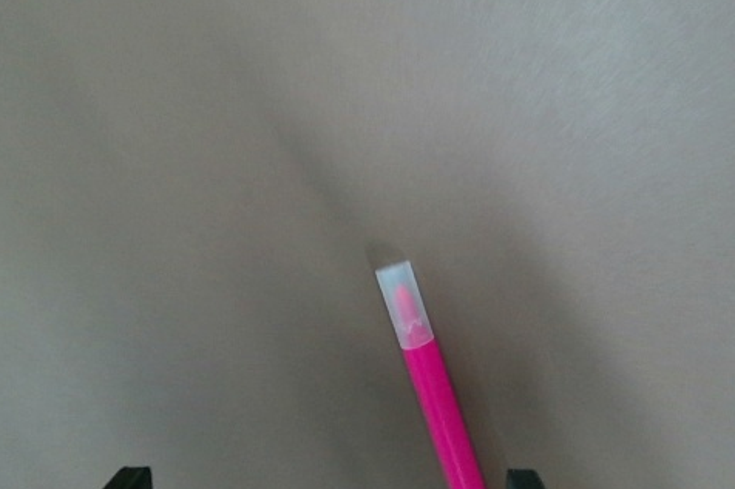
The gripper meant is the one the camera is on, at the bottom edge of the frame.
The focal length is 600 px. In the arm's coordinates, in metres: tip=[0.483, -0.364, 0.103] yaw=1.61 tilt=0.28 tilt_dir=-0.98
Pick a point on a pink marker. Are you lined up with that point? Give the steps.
Pink marker: at (420, 350)
Where the gripper would land: (402, 343)
Offset right in the image ≈ 0.008 m
Offset up in the image ≈ -0.002 m
Image right, in the arm's axes = (cos(yaw), sin(yaw)) = (cos(1.61), sin(1.61)) = (-0.039, 0.999)
Image up, in the arm's axes = (-sin(yaw), cos(yaw)) = (-0.999, -0.039)
Move = offset right × image right + offset up × image up = 0.008 × (-0.039, 0.999) + (-0.002) × (-0.999, -0.039) = (0.002, 0.008) m
Goal = tip + move = (0.483, -0.364) + (0.002, 0.008) = (0.485, -0.356) m
Length of the move = √(0.002² + 0.008²) = 0.008 m
Lined up (within 0.02 m)? 0.008 < 0.02, so yes
